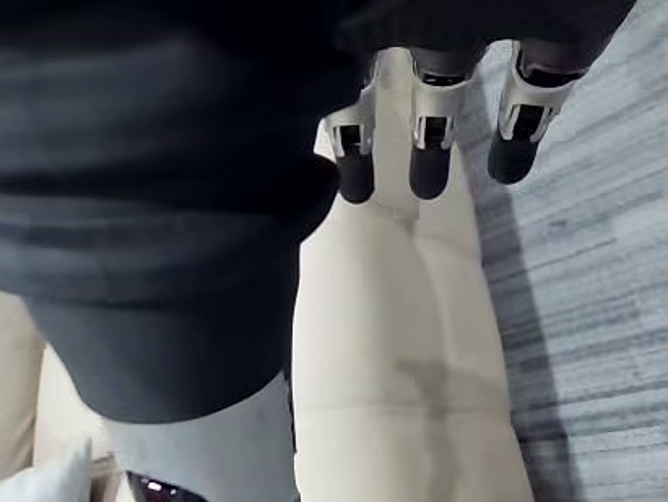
Input: I need to know which is nearer the camera, point <148, 332> or point <623, 328>.
Output: point <148, 332>
Input: Tell me the distance between the camera and point <127, 455>. [mm] No need to be exact.
Output: 66 millimeters
Input: How distant is point <490, 353> from point <127, 455>? [mm] No need to be exact.
Output: 653 millimeters
Input: When you look at this picture and think about how far things are from the camera, which would you say is nearer, point <507, 173> or point <299, 91>?
Output: point <299, 91>
Input: At what distance from the camera does point <490, 353> appear? [mm] No need to be exact.
Output: 660 millimeters
Input: Camera distance of point <382, 5>? [mm] No need to be exact.
Output: 66 millimeters
